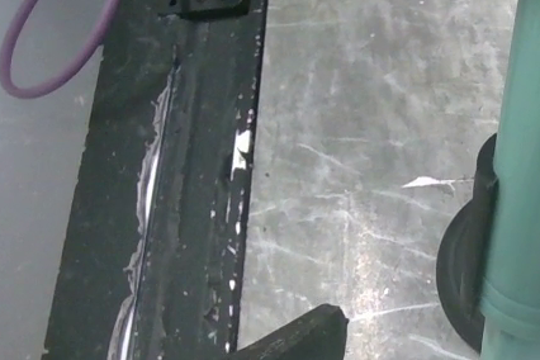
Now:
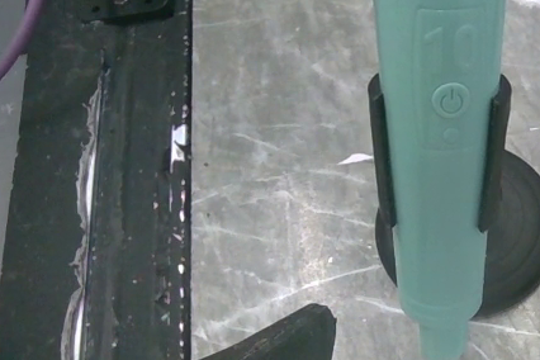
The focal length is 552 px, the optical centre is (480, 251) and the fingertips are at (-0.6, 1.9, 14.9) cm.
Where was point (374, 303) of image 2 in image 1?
[428, 344]
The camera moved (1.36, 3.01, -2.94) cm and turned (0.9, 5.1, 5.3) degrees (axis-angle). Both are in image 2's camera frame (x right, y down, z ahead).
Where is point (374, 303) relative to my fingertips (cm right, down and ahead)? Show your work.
Match in image 1: (428, 344)
Lens distortion: small
Corrected for the turn = (428, 344) rotated by (-0.9, -5.1, -5.3) degrees = (387, 361)
Parallax in y = 361 − 303 = 58 px
Pixels from centre = 361 − 251 = 110 px
Depth = (focal length × move down − pixels from centre × move ahead) ÷ parallax = (552 × 3.01 − 110 × (-2.94)) ÷ 58 = (1661.52 − (-323.4)) ÷ 58 = 1984.92 ÷ 58 = 34.2 cm
Right of the camera = (x − centre x) × depth ÷ focal length = (374 − 480) × 34.2 ÷ 552 = -6.6 cm
Down from the camera = (y − centre y) × depth ÷ focal length = (303 − 251) × 34.2 ÷ 552 = 3.2 cm
From the fingertips = (right, down, depth) − fingertips = (-6.6, 3.2, 34.2) − (-0.6, 1.9, 14.9) = (-6.0, 1.3, 19.3) cm
Between the fingers? no
